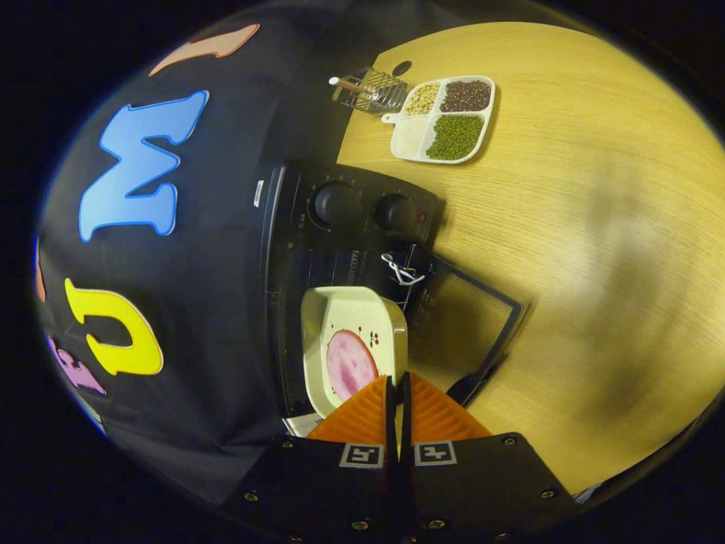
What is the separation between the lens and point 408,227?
0.777 ft

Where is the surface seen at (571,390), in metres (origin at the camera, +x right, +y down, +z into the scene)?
(0.205, 0.137, 0.144)

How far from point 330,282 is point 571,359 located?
25.6cm

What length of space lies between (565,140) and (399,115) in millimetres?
244

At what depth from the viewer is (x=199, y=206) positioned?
14.69 inches

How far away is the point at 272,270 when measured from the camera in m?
0.188

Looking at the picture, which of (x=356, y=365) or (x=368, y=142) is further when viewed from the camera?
(x=368, y=142)

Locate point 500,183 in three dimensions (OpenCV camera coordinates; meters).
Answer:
(0.140, -0.106, 0.206)

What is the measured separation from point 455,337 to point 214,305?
1.747ft

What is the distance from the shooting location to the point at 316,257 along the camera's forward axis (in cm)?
20.8

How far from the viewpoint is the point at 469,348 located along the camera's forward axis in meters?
0.226

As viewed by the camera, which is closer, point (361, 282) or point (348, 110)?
point (361, 282)

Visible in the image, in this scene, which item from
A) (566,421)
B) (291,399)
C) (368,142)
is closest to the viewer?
(566,421)

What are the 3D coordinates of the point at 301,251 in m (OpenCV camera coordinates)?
(-0.051, -0.019, 0.197)

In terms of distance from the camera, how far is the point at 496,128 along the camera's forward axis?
0.630 ft

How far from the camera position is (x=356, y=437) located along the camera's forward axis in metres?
0.076

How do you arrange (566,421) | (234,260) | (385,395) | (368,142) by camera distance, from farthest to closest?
(234,260), (368,142), (566,421), (385,395)

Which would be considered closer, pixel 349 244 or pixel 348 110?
pixel 349 244

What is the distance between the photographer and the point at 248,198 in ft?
1.379

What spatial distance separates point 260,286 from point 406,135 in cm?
29.1

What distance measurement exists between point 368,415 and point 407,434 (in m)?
0.023

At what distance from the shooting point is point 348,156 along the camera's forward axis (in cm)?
44.3

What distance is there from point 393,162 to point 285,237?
0.246m
